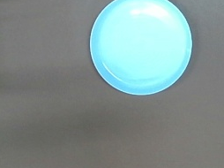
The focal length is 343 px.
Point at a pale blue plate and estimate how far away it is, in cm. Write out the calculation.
Pixel: (142, 41)
Edges: (104, 7), (176, 79)
Apparent size = √((176 - 104)² + (79 - 7)²) = 102 px
Real size ≈ 18.4 cm
Distance = focal length · real size / apparent size = 343 · 18.4 / 102 = 61.9 cm
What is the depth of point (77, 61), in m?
0.64
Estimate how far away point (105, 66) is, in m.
0.63
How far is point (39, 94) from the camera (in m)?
0.65
